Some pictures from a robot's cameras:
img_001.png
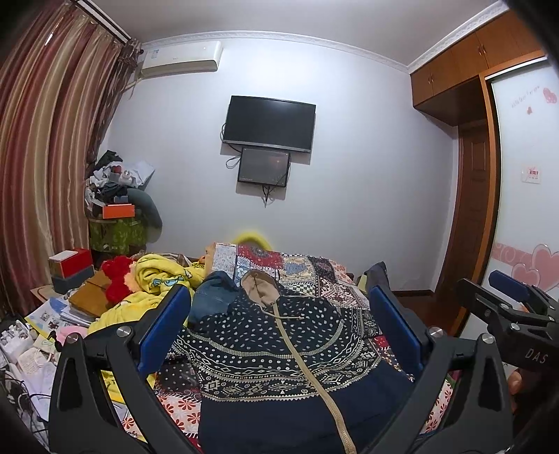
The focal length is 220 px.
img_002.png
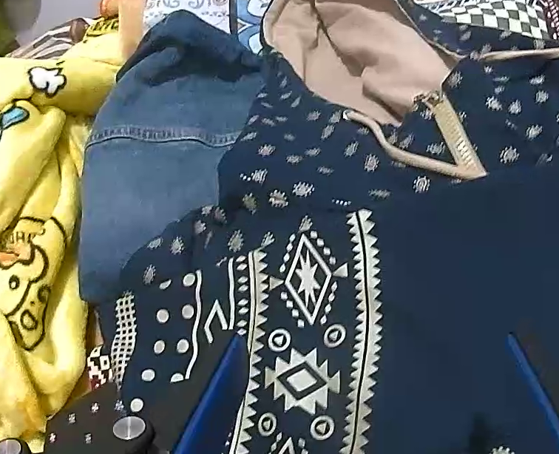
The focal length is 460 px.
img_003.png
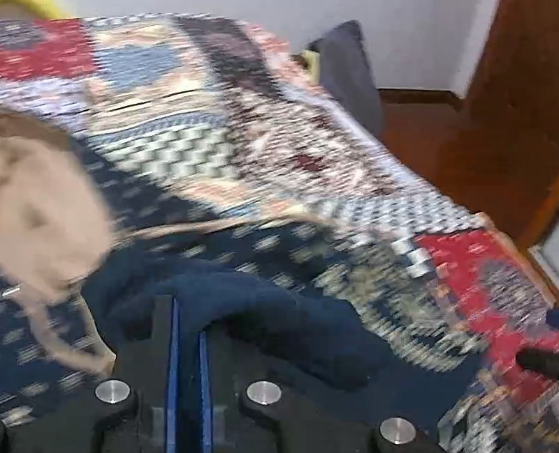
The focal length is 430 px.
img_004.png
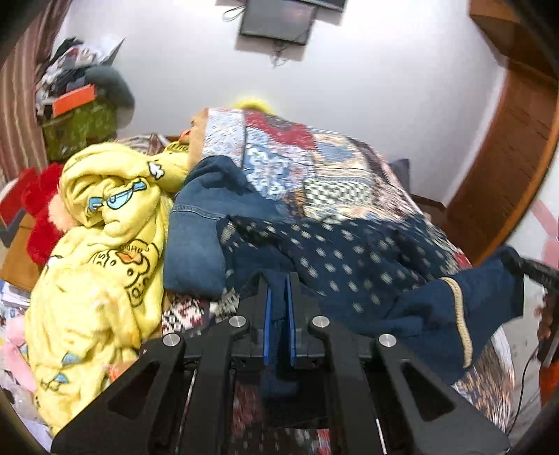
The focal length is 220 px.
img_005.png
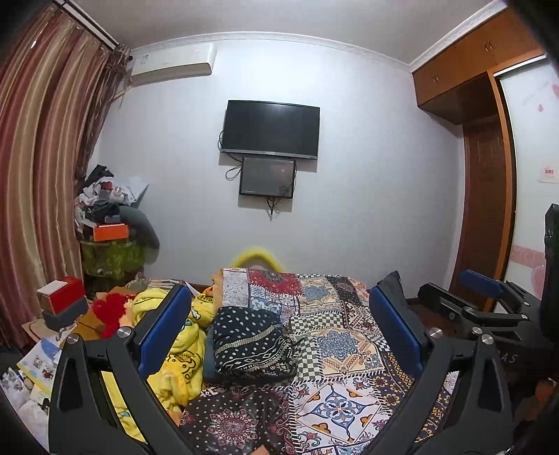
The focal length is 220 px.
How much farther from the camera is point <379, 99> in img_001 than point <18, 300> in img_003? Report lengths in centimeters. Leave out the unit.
140
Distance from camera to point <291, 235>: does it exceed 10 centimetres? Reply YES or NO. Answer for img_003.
YES.
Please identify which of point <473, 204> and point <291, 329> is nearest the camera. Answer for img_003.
point <291, 329>
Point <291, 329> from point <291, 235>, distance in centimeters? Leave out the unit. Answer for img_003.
18
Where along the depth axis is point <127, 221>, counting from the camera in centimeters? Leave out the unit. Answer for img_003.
32
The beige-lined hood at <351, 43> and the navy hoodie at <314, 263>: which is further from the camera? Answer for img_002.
beige-lined hood
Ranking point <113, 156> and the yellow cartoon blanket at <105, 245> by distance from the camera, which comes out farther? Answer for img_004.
point <113, 156>
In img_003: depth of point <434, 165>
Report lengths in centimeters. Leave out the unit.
168
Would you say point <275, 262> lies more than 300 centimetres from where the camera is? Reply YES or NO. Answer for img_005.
NO.
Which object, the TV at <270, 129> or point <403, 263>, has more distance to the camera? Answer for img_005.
point <403, 263>
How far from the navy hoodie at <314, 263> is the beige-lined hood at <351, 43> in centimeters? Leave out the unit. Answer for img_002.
25
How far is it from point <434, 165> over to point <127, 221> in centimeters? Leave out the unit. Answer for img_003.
159
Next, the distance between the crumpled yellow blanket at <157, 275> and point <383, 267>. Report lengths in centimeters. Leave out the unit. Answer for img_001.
177
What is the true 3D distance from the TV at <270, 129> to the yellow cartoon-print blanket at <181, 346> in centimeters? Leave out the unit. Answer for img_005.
147
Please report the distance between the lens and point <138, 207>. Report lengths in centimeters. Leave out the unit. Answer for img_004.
27
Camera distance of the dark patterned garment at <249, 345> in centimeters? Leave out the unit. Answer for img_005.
46
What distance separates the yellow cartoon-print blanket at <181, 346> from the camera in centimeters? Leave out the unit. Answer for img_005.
45
